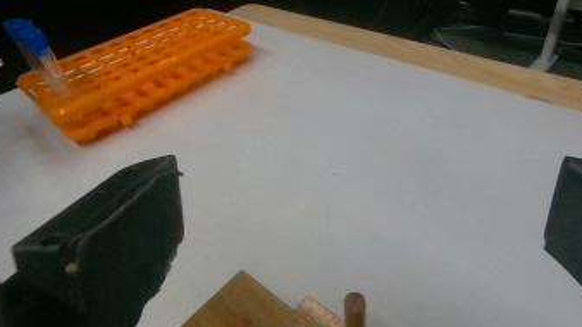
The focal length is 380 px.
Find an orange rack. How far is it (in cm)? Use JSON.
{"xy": [136, 71], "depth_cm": 40.2}
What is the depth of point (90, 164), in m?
0.36
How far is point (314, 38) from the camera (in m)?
0.53
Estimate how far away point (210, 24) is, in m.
0.48
